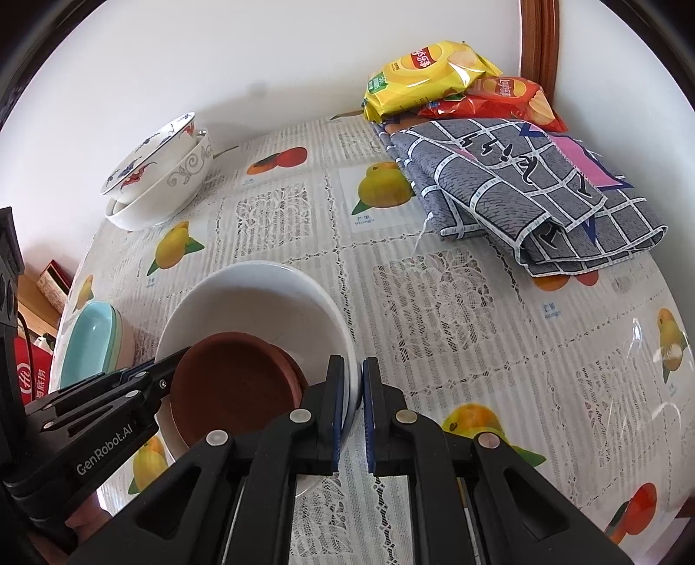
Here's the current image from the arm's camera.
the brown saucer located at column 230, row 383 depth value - 119 mm.
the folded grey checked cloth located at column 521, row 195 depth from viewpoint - 134 mm.
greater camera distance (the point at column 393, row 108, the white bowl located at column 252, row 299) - The point at column 393, row 108.
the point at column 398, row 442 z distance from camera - 71 mm.
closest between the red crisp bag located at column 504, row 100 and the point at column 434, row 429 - The point at column 434, row 429.
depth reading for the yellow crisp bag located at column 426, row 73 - 234 mm.
